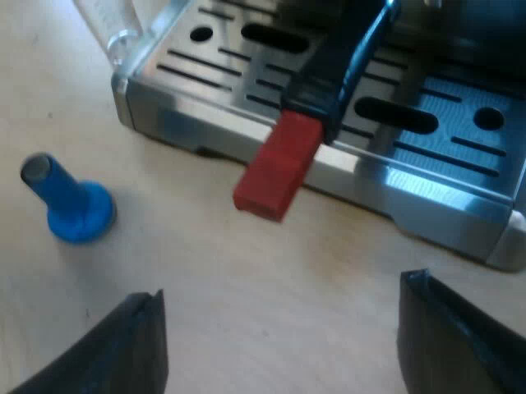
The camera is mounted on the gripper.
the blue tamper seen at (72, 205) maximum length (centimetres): 7.3
